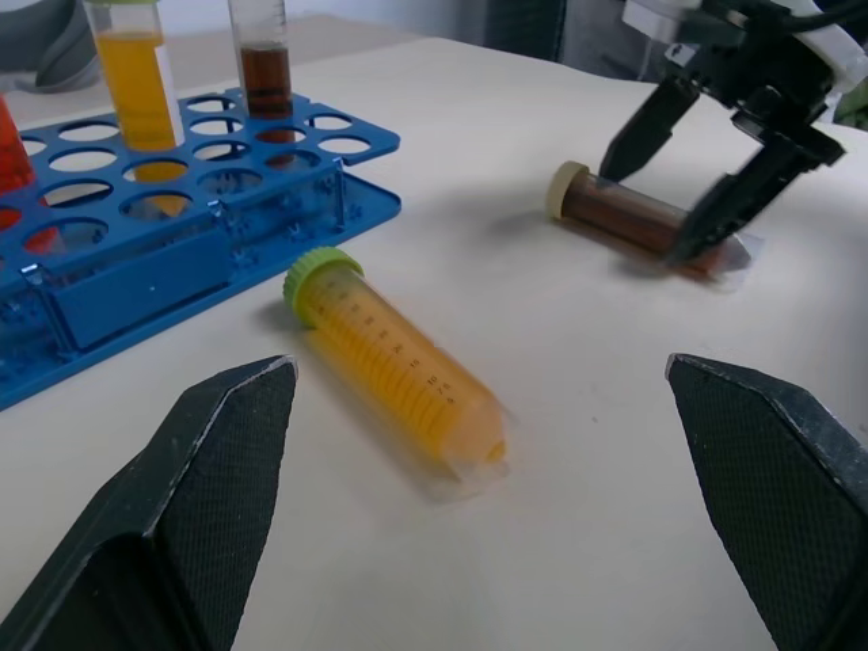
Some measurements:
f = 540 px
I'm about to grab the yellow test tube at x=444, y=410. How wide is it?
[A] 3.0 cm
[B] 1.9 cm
[A] 3.0 cm
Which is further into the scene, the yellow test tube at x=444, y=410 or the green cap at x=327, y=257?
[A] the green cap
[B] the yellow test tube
[A] the green cap
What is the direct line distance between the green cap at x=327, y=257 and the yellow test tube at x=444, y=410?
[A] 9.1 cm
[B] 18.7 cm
[A] 9.1 cm
